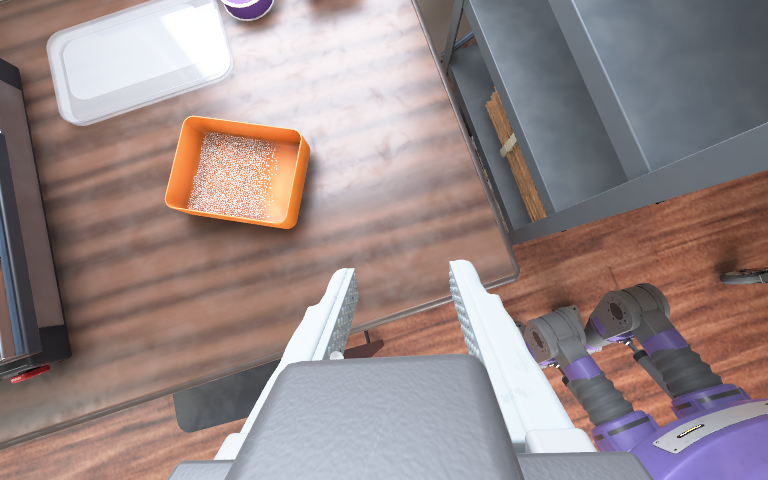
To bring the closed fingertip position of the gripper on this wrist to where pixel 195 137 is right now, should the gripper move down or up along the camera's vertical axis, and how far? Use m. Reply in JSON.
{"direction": "up", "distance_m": 0.179}

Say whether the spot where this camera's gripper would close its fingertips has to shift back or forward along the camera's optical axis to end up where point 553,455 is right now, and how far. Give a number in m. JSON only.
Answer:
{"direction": "back", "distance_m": 0.114}

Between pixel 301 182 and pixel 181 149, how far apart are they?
180 millimetres

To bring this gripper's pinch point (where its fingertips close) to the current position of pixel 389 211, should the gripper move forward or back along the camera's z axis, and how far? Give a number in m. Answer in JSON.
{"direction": "forward", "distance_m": 0.322}

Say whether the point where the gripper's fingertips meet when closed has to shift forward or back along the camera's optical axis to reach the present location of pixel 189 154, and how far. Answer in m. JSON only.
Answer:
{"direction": "forward", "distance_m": 0.322}

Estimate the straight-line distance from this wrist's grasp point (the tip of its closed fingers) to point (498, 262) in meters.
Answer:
0.34

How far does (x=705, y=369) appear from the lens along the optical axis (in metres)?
0.65

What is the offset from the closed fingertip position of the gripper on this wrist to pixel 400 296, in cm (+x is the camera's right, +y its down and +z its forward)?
(1.4, 6.3, 30.6)

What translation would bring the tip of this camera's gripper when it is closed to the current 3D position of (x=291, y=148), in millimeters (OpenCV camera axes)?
(-156, -165, 338)

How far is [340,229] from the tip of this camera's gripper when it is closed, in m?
0.33

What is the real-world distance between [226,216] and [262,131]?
14.0 centimetres

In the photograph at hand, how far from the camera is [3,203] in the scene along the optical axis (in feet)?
1.33

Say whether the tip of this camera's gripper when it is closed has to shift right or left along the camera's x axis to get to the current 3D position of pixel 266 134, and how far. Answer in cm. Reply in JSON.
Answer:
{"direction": "left", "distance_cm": 19.0}

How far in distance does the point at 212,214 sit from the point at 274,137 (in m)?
0.15

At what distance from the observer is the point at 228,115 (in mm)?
520

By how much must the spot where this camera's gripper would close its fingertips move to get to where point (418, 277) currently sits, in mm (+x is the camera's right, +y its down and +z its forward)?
(41, 35, 308)

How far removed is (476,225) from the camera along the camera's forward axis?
48.1 cm

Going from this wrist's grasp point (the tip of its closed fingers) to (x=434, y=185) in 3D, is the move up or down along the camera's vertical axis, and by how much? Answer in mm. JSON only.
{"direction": "up", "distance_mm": 104}

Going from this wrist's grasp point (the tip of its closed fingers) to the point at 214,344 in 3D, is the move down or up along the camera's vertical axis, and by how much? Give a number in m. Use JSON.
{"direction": "down", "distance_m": 0.135}

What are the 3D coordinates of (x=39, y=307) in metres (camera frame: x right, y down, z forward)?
(-0.490, 0.096, 0.455)
